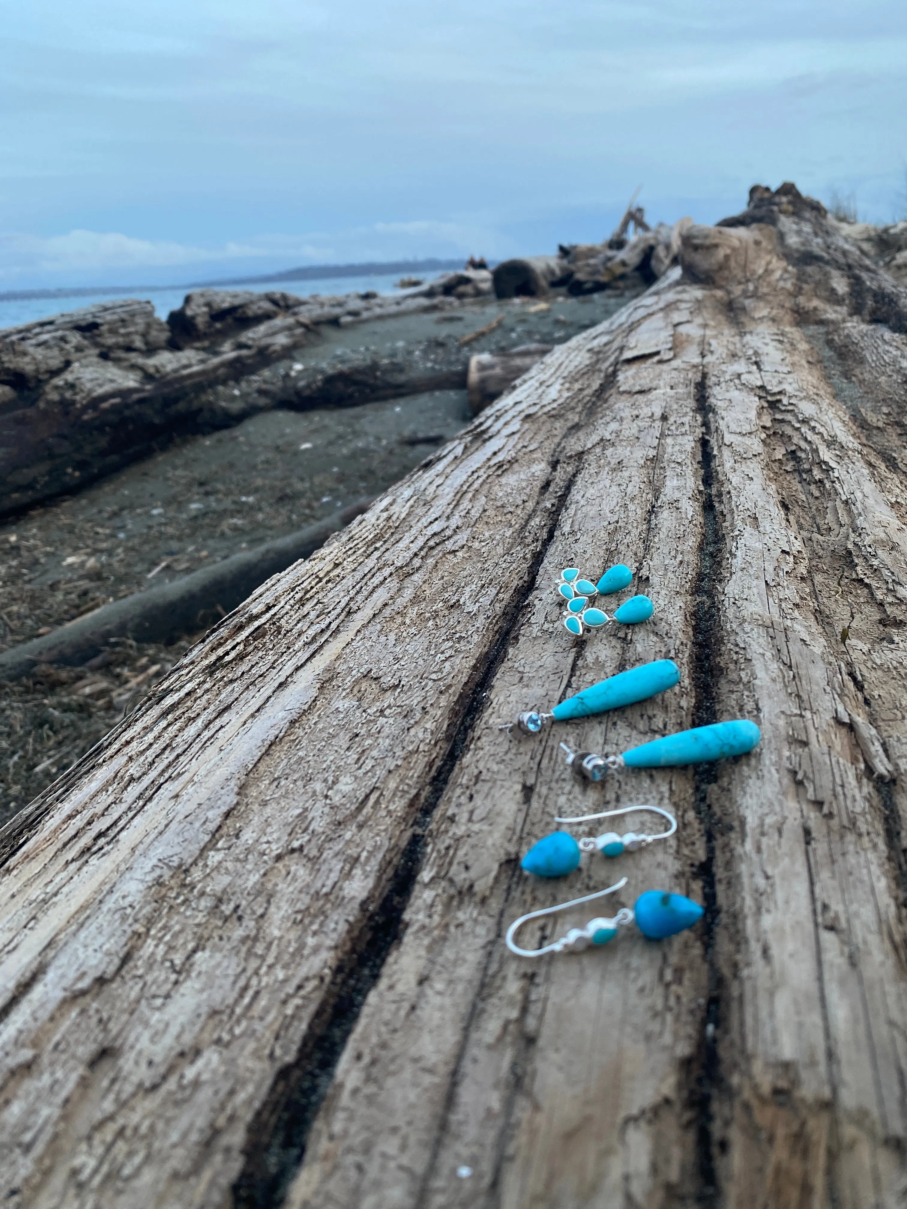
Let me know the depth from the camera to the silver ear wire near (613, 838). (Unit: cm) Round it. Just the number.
20

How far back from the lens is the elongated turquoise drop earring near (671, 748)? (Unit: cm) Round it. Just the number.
22

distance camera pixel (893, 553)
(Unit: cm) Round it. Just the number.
30

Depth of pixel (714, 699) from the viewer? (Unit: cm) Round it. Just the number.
24

